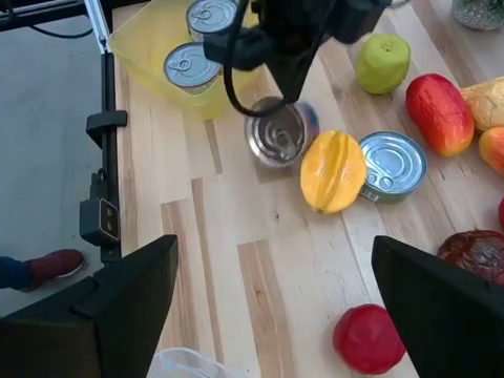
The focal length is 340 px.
Which side edge of the image, right or left, would the green apple reach if pushed sideways along the longest route out?
A) right
B) left
B
Should a hand pushing the green apple toward the gripper rest on its left side, camera's view?
A) yes
B) no
B
